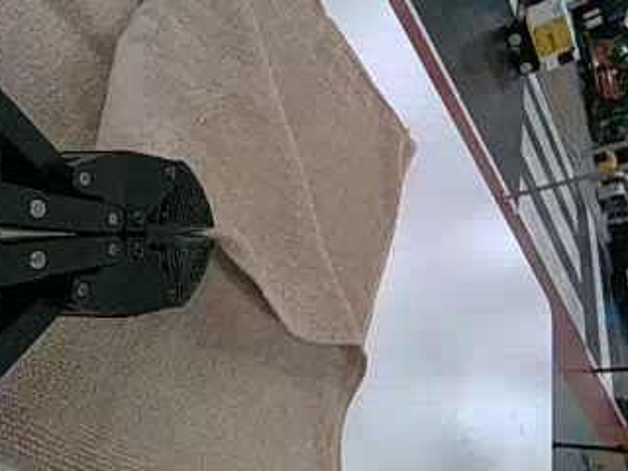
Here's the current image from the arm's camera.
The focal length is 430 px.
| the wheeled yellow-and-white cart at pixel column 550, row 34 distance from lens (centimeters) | 452.8 |
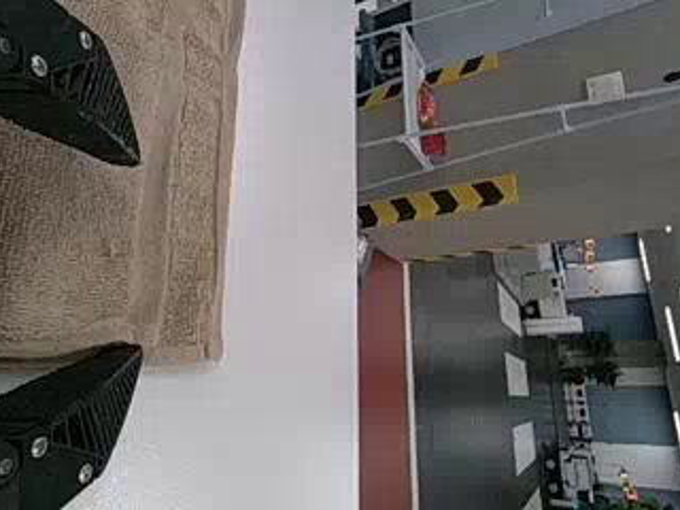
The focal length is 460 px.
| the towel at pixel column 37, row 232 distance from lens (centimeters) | 15.8 |
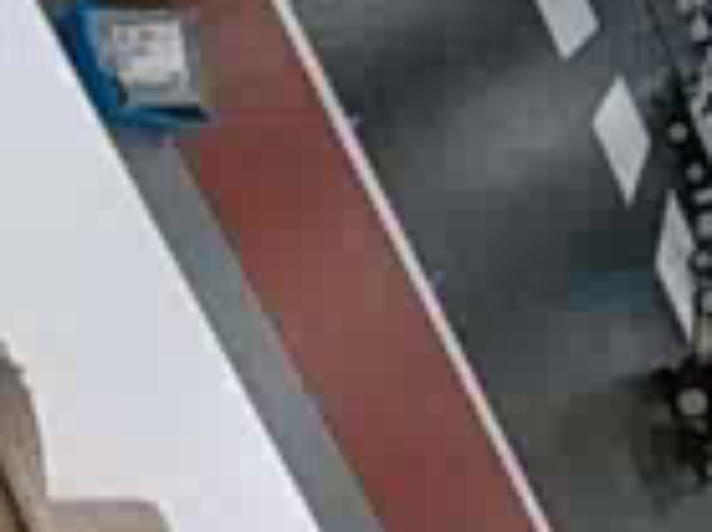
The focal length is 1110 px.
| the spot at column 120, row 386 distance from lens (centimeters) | 45.8 |
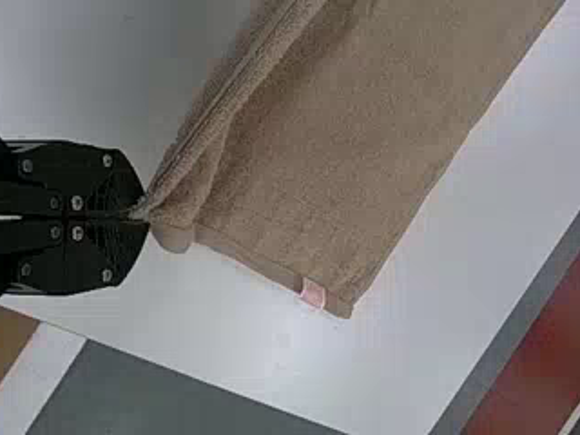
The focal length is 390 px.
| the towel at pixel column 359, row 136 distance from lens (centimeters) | 33.1 |
